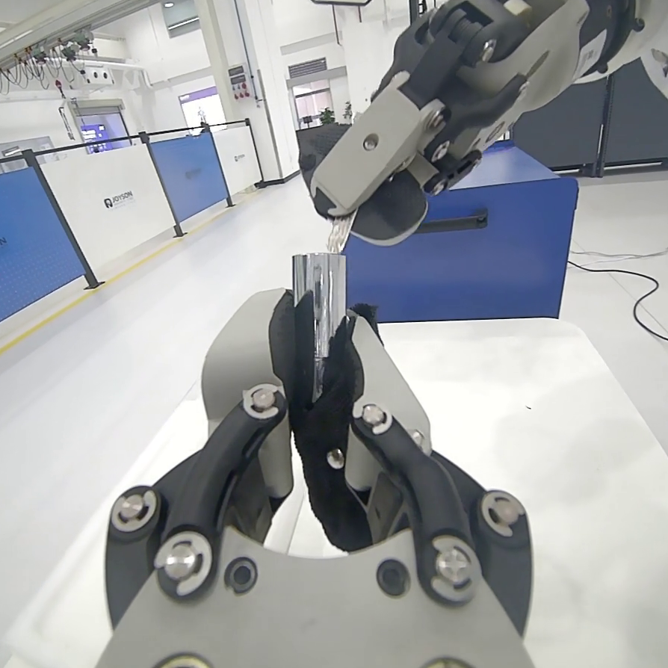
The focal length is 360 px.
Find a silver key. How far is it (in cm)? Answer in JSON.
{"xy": [341, 226], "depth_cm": 15.0}
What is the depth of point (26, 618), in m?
0.276
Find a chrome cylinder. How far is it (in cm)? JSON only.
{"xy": [318, 276], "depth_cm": 12.3}
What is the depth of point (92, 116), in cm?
537.8
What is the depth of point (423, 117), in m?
0.127
